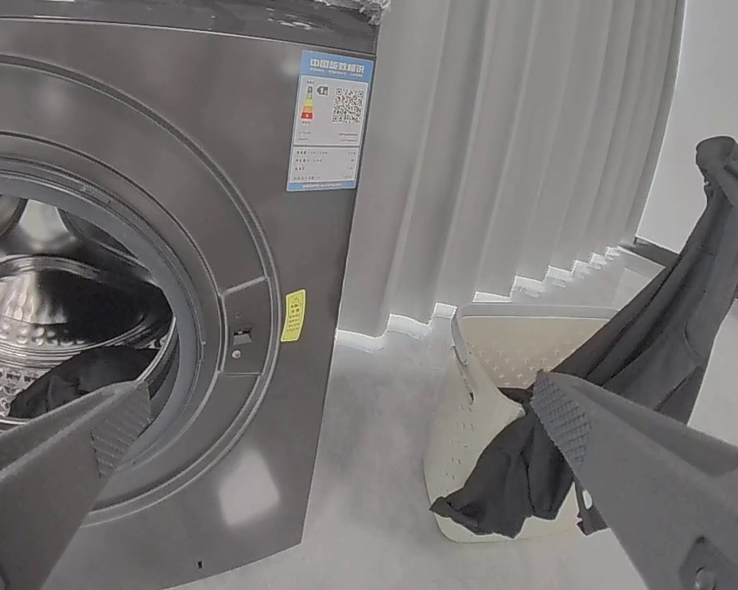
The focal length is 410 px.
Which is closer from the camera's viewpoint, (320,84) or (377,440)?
(320,84)

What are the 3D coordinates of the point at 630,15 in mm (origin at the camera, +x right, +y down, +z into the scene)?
(1036, -978, 1183)

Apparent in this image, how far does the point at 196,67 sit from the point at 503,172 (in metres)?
1.059

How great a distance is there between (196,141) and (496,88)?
101.0 centimetres

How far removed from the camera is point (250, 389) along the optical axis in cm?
40.3

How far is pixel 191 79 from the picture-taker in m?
0.225

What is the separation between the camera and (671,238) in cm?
198.5

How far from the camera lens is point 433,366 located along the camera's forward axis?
1.121 meters

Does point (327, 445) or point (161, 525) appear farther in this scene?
point (327, 445)

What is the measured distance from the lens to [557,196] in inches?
55.97

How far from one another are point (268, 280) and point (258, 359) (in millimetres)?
87

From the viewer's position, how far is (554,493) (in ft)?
1.676

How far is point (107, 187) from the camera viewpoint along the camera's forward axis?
0.241m

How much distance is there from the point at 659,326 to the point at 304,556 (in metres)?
0.595

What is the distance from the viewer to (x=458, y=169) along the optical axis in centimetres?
102.1

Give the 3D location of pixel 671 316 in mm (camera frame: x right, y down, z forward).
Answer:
(298, 38, 371)

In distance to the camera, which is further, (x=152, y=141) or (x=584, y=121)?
(x=584, y=121)
